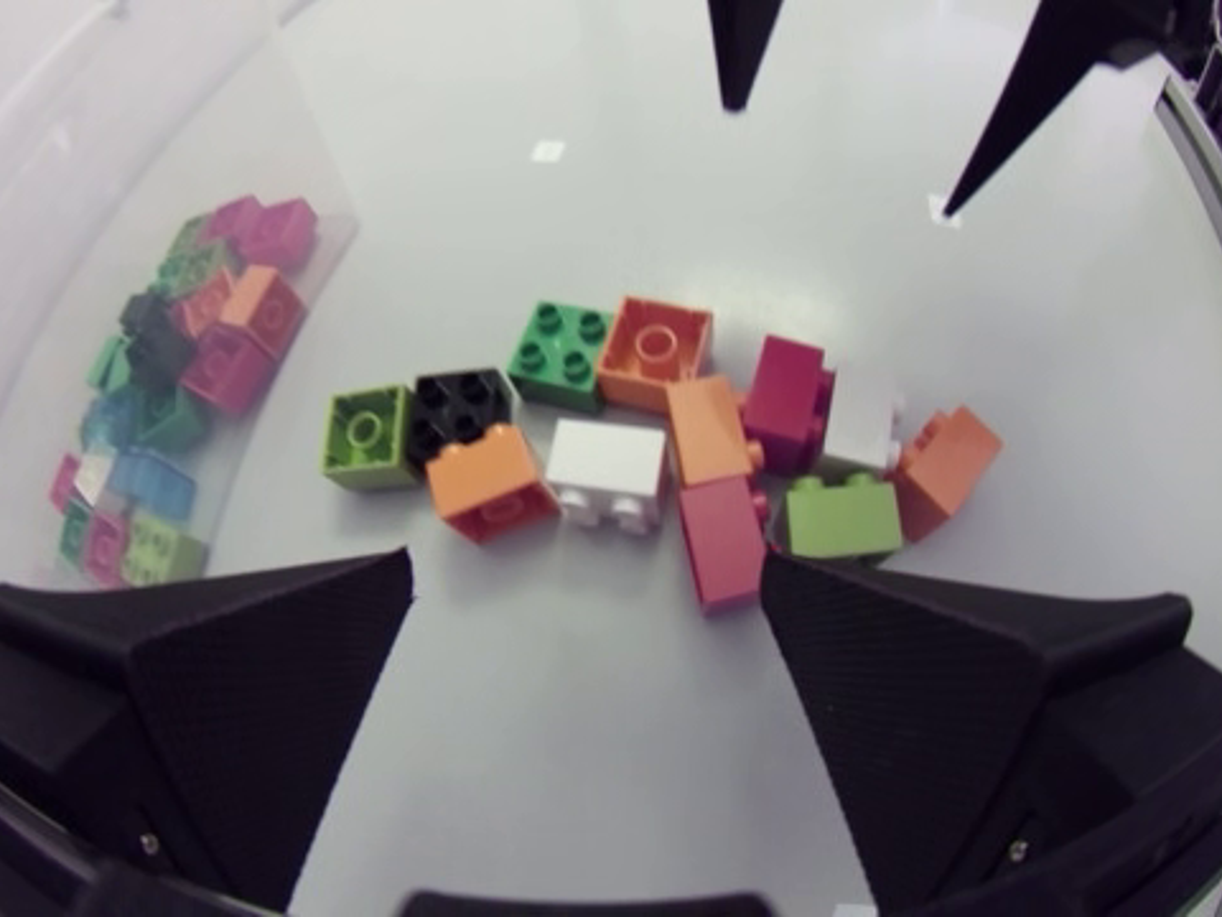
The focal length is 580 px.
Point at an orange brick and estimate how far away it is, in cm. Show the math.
Location: (492, 497)
Edge pixels: (435, 509), (535, 464)
Size in the image = √((535 - 435)² + (509 - 464)²) = 110 px
True size ≈ 3.3 cm
Distance from the camera = focal length · true size / size in the image = 580 · 3.3 / 110 = 17.4 cm
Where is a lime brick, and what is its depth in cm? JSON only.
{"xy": [843, 520], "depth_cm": 14.1}
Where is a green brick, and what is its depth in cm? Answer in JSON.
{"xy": [548, 370], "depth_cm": 19.2}
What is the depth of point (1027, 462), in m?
0.16
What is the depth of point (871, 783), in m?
0.06
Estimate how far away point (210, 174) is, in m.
0.17
